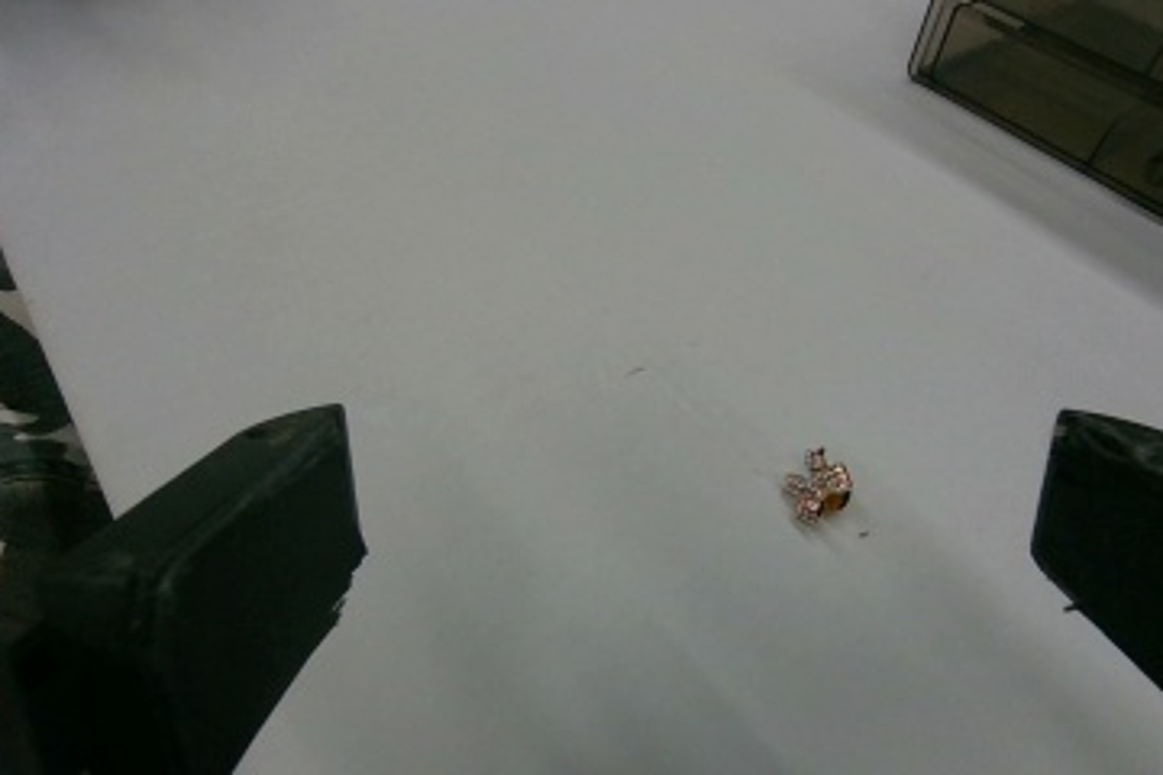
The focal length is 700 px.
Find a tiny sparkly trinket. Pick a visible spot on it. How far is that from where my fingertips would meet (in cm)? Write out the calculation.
Where the fingertips would meet: pixel (690, 427), depth ~ 11.2 cm
Tiny sparkly trinket: pixel (818, 485), depth ~ 16.9 cm
Forward = object depth - fingertip depth = 16.9 - 11.2 = 5.7 cm
Right of the fingertips ~ 3.6 cm
Down from the fingertips ~ 1.7 cm
Total distance = sqrt(forward**2 + right**2 + down**2) = sqrt(5.7**2 + 3.6**2 + 1.7**2) = 7.0 cm
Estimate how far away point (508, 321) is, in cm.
19.9
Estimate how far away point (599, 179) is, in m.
0.24
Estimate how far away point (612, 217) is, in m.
0.23
